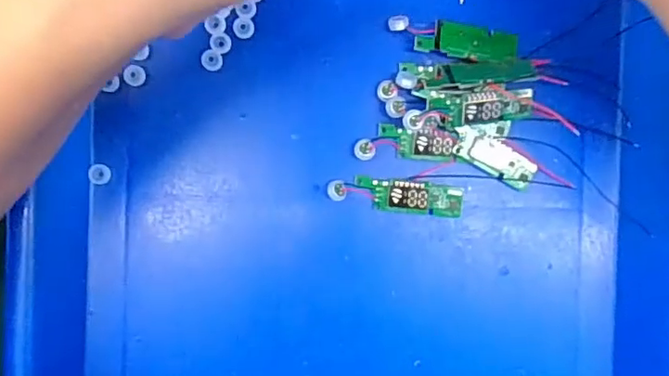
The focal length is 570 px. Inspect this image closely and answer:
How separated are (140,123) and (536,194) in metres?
0.160

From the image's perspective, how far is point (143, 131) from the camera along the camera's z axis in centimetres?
22.2

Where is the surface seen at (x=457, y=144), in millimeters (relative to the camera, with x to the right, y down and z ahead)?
(48, -17, 220)

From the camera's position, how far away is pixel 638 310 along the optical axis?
222 mm

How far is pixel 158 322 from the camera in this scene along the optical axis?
22.2 centimetres

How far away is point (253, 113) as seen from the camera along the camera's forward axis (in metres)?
0.223

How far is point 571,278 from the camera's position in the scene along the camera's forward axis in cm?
23.1

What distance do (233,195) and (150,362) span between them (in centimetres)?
7.3

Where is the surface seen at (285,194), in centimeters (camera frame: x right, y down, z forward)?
(-1.9, 0.3, 22.2)

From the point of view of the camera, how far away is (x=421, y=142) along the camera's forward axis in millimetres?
220

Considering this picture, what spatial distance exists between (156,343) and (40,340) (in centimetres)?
4.1

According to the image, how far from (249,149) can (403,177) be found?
0.062m

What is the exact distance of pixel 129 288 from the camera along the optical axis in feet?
0.728

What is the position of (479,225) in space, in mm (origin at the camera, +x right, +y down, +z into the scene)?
(58, 15, 228)

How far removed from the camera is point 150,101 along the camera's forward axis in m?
0.223

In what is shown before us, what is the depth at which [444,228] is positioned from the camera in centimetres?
22.7

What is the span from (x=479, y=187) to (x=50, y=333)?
0.171m

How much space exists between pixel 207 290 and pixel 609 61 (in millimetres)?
186
